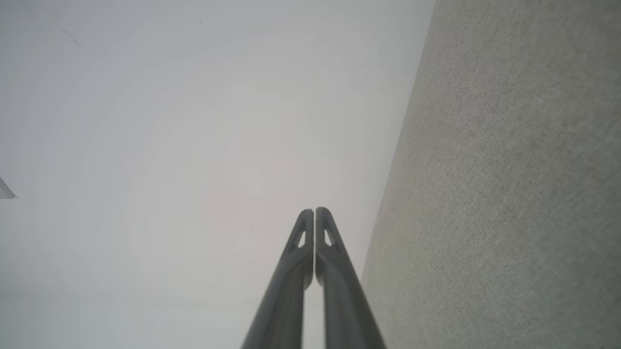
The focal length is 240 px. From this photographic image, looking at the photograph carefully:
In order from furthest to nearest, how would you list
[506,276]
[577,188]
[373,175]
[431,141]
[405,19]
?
[373,175] → [405,19] → [431,141] → [506,276] → [577,188]

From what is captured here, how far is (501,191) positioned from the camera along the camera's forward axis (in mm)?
161

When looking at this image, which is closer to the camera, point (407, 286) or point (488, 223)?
point (488, 223)

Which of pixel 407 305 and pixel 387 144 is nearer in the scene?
pixel 407 305

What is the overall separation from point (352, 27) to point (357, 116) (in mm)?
174

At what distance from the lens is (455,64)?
22.3 centimetres

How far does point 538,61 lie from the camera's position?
0.438 feet

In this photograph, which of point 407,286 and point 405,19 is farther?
point 405,19

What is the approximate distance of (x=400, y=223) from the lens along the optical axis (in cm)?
34.4

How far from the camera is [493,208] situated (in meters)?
0.167

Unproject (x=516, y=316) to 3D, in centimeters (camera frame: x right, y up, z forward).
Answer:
(13.2, -9.1, 14.8)

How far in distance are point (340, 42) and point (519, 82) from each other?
0.386 meters

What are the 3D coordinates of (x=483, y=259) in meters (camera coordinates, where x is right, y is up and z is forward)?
(0.130, -0.064, 0.176)

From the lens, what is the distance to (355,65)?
1.601 ft

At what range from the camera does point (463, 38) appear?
212mm

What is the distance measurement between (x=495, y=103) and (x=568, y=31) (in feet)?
0.189

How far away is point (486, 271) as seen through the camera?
173 mm

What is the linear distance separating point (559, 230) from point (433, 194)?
0.421 feet

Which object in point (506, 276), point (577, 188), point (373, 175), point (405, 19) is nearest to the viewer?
point (577, 188)

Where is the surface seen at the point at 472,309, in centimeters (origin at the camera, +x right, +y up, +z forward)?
(13.0, -10.8, 18.8)

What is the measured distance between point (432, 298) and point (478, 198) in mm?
128

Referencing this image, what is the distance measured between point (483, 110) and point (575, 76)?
0.222 feet

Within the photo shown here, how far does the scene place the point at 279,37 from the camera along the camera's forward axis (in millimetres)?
450
